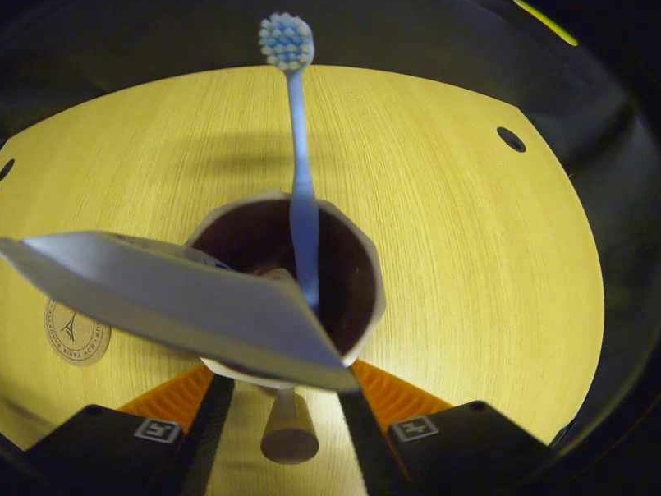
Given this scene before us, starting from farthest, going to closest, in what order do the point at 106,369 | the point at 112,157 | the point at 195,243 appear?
the point at 112,157
the point at 106,369
the point at 195,243

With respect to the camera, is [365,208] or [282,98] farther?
[282,98]

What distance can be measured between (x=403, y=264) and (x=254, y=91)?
0.266m

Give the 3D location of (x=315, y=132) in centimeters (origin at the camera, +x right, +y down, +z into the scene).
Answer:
(-1.0, -12.6, 23.3)

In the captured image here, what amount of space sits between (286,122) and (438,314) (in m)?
0.239

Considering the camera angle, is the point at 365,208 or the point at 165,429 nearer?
the point at 165,429

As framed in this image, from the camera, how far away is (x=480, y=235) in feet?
0.723

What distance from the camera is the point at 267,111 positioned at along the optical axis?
0.238 meters

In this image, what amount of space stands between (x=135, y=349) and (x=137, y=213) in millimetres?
127

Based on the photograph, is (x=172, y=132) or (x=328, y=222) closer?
(x=328, y=222)

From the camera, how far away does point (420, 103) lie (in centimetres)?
28.5

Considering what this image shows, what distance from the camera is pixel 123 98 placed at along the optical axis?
0.228 metres

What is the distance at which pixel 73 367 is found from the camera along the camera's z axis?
0.377 ft

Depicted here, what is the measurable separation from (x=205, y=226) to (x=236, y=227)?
1.6cm

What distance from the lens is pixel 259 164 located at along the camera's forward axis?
21.1 cm

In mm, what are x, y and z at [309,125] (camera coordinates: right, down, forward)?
(-15, -138, 237)

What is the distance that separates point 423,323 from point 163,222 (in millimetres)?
220

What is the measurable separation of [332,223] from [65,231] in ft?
0.849

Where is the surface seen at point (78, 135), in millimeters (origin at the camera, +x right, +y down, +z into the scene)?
(-326, -179, 196)

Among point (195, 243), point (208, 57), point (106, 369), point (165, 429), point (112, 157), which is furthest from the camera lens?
point (208, 57)

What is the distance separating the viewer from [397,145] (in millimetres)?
243

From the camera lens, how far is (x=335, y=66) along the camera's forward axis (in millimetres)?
291

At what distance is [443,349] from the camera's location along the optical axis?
6.96 inches
